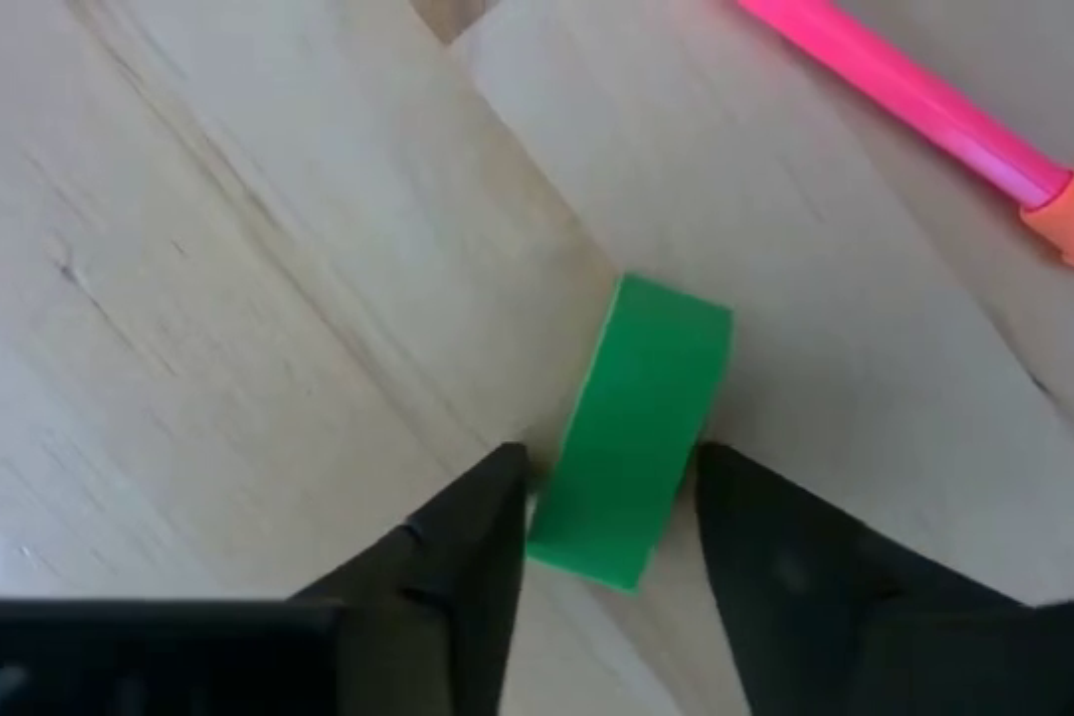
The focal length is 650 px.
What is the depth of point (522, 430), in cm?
9.3
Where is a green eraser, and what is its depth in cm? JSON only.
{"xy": [631, 432], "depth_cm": 8.5}
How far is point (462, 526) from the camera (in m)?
0.074
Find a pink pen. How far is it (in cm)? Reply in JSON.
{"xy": [957, 146], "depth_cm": 8.5}
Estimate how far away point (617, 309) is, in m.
0.085
